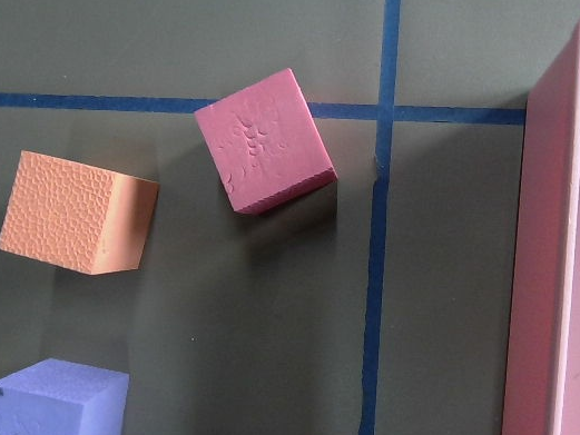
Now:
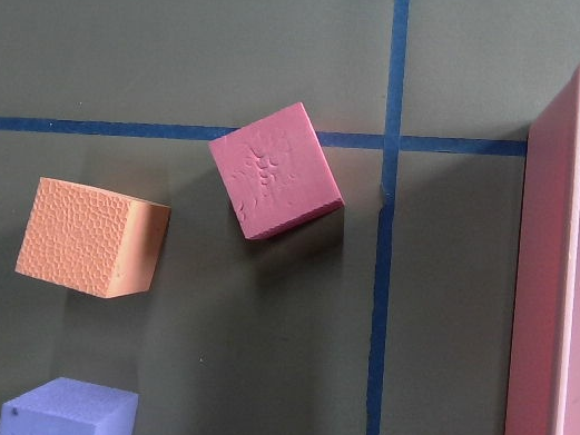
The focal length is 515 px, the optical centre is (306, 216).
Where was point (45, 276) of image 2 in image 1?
[28, 252]
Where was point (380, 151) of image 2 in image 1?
[373, 122]
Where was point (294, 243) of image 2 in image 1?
[286, 218]
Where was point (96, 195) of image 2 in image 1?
[79, 168]
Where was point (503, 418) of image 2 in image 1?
[502, 394]
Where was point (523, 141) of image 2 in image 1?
[522, 109]
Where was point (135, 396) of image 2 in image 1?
[125, 376]
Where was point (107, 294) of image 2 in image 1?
[93, 270]
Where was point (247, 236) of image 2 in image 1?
[236, 208]
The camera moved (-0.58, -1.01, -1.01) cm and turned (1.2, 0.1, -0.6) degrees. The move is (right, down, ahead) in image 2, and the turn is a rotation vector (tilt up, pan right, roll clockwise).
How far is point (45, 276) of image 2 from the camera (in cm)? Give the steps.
Same point in image 1: (28, 252)
Lens distortion: small
Corrected for the turn = (28, 252) rotated by (-1.2, -0.1, 0.6) degrees = (26, 260)
Disparity in x = 26 − 45 = -19 px
Pixels from centre = 26 − 306 = -280 px
Depth = (focal length × move right − pixels from centre × move ahead) / disparity = (515 × (-0.58) − (-280) × (-1.01)) / (-19) = (-298.7 − 282.8) / (-19) = -581.5 / (-19) = 30.6 cm
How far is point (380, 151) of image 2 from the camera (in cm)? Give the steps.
Same point in image 1: (373, 122)
Lens distortion: small
Corrected for the turn = (373, 122) rotated by (-1.2, -0.1, 0.6) degrees = (373, 134)
Disparity in y = 134 − 151 = -17 px
Pixels from centre = 134 − 216 = -82 px
Depth = (focal length × move down − pixels from centre × move ahead) / disparity = (515 × (-1.01) − (-82) × (-1.01)) / (-17) = (-520.15 − 82.82) / (-17) = -602.97 / (-17) = 35.5 cm
